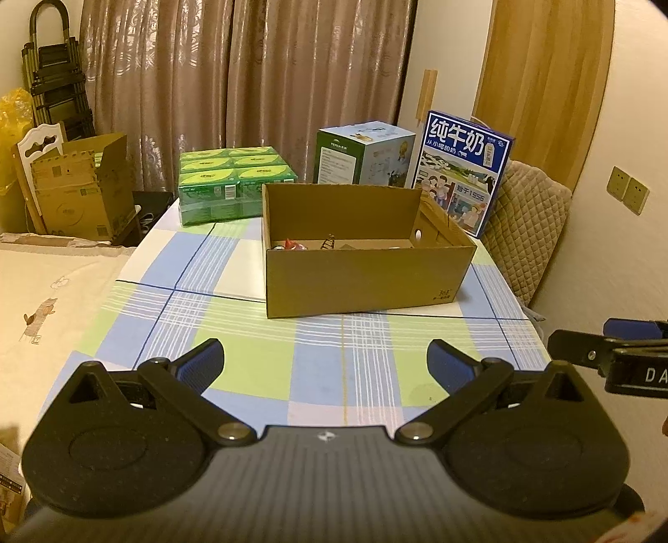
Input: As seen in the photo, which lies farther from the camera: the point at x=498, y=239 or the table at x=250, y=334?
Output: The point at x=498, y=239
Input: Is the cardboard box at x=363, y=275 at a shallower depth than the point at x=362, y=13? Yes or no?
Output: Yes
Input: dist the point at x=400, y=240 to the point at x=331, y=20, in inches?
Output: 49.2 in
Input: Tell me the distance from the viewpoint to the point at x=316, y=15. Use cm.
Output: 114.5 cm
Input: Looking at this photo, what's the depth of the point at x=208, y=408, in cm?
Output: 6.7 cm
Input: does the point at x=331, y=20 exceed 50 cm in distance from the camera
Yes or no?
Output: Yes
